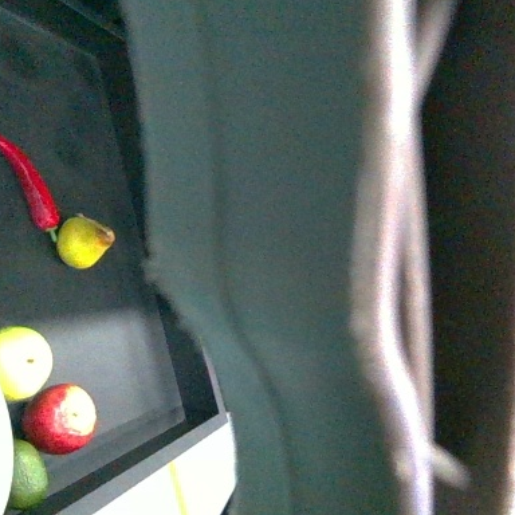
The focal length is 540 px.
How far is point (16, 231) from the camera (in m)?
0.668
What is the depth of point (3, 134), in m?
0.686
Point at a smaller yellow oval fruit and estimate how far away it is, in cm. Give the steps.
Location: (83, 242)
Edge pixels: (71, 266), (94, 221)
Apparent size = √((94 - 71)² + (266 - 221)²) = 51 px
True size ≈ 7.0 cm
Depth = focal length · true size / apparent size = 540 · 7.0 / 51 = 74.1 cm
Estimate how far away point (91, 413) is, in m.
0.629
